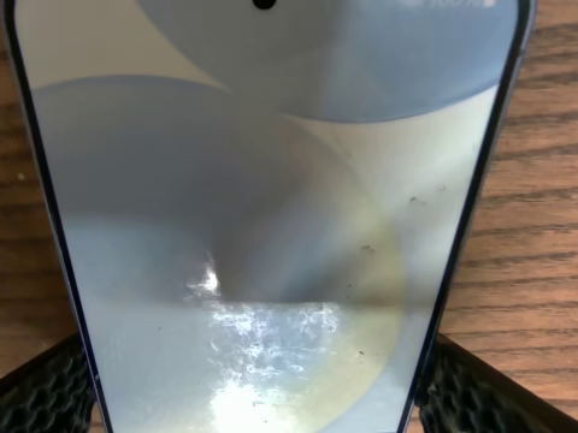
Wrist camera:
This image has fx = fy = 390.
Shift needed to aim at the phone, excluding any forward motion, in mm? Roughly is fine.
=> right: 4 / up: 57
